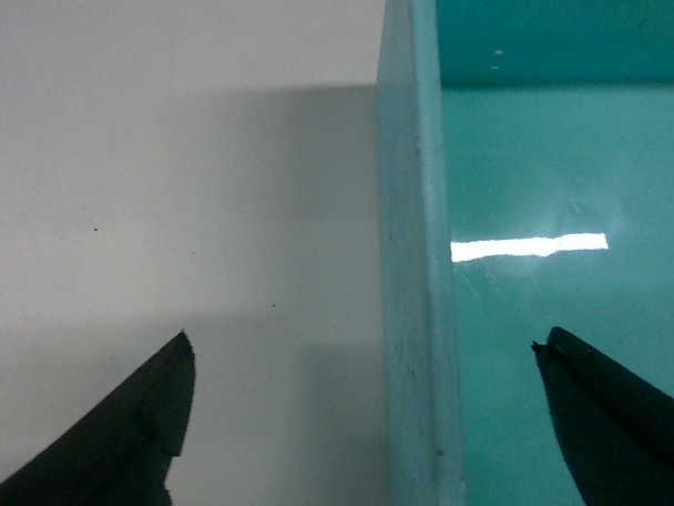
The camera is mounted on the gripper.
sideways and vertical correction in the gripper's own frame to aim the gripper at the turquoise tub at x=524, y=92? It's 6.9 centimeters right and 3.4 centimeters up in the gripper's frame.
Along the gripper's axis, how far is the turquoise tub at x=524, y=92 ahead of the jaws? Estimated 10.9 centimeters.
